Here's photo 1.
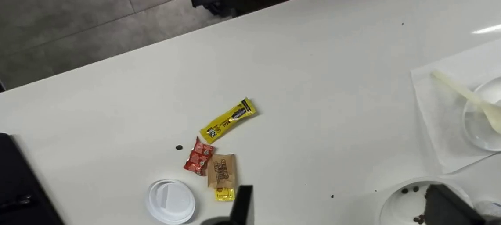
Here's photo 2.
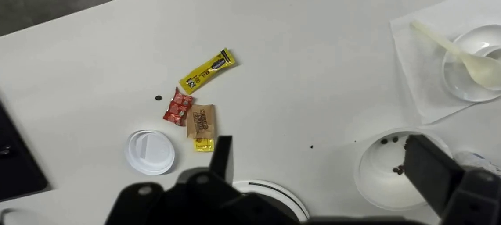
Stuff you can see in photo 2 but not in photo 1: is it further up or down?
down
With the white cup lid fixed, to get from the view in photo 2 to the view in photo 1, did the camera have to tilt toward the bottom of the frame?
no
